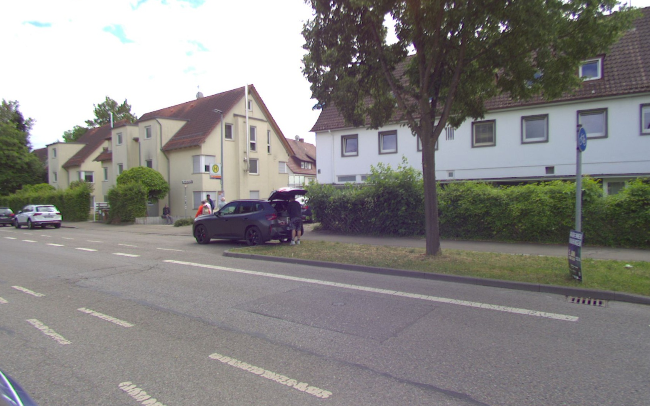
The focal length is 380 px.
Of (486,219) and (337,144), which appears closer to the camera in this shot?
(486,219)

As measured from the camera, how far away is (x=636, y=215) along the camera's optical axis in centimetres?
1043

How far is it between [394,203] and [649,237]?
23.4 feet

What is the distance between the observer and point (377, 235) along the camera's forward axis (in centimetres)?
1481

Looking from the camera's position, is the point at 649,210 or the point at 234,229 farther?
the point at 234,229

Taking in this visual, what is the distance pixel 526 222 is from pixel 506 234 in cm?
75

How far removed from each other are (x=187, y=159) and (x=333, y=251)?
22.8 m

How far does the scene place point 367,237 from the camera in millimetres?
14810

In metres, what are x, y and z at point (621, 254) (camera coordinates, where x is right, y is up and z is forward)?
(7.11, -1.20, 9.40)

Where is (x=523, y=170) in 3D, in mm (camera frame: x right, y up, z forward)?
(10630, 1729, 20845)

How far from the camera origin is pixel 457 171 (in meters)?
22.5

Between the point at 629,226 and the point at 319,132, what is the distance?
61.9 ft

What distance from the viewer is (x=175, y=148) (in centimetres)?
3098

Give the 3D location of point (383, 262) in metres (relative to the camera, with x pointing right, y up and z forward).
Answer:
(1.35, -1.33, 8.94)

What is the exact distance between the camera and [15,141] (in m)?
48.0

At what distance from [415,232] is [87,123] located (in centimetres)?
5697

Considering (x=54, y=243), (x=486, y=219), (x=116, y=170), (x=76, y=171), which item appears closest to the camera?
(x=486, y=219)

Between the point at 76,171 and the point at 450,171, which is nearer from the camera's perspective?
the point at 450,171

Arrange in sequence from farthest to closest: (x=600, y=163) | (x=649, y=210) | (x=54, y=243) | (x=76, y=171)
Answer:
(x=76, y=171), (x=600, y=163), (x=54, y=243), (x=649, y=210)

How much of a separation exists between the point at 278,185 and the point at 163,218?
11694 mm

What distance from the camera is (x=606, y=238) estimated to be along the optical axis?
10.9m

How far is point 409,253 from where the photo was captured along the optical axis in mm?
10367

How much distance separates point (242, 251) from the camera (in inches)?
466
